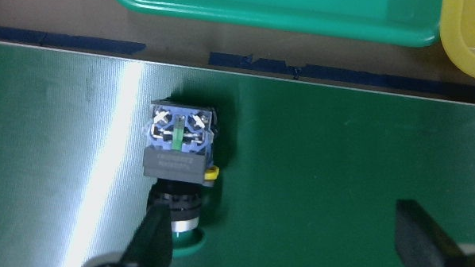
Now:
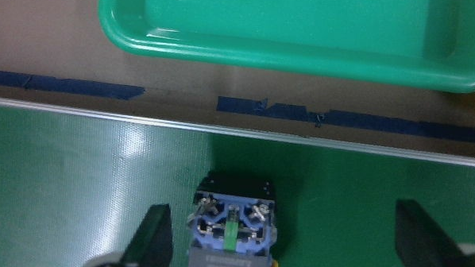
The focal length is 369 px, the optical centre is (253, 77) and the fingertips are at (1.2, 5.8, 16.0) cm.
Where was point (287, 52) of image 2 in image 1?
[269, 12]
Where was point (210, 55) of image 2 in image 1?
[203, 13]
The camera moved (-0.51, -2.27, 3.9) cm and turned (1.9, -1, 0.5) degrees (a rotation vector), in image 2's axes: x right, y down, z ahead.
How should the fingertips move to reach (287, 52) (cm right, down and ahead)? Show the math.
Same point in image 1: (269, 12)
Lens distortion: small
With the camera's turn undone = (269, 12) rotated by (-1.9, 1, -0.5) degrees = (275, 24)
Shift in y = 24 - 52 = -28 px
Pixels from centre = 24 - 77 = -53 px
Depth = (focal length * move down - pixels from centre * move ahead) / shift = (369 * (-2.27) - (-53) * 3.9) / (-28) = (-837.63 - (-206.7)) / (-28) = -630.93 / (-28) = 22.5 cm
Right of the camera = (x - centre x) * depth / focal length = (287 - 253) * 22.5 / 369 = 2.1 cm
Down from the camera = (y - centre y) * depth / focal length = (52 - 77) * 22.5 / 369 = -1.5 cm
Offset = (right, down, depth) - fingertips = (2.1, -1.5, 22.5) - (1.2, 5.8, 16.0) = (0.9, -7.3, 6.5) cm
Between the fingers? no
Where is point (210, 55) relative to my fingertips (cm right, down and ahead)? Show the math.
Same point in image 1: (203, 13)
Lens distortion: small
With the camera's turn undone = (203, 13) rotated by (-1.9, 1, -0.5) degrees = (209, 26)
Shift in y = 26 - 55 = -29 px
Pixels from centre = 26 - 77 = -51 px
Depth = (focal length * move down - pixels from centre * move ahead) / shift = (369 * (-2.27) - (-51) * 3.9) / (-29) = (-837.63 - (-198.9)) / (-29) = -638.73 / (-29) = 22.0 cm
Right of the camera = (x - centre x) * depth / focal length = (210 - 253) * 22.0 / 369 = -2.6 cm
Down from the camera = (y - centre y) * depth / focal length = (55 - 77) * 22.0 / 369 = -1.3 cm
Offset = (right, down, depth) - fingertips = (-2.6, -1.3, 22.0) - (1.2, 5.8, 16.0) = (-3.8, -7.1, 6.0) cm
Between the fingers? no
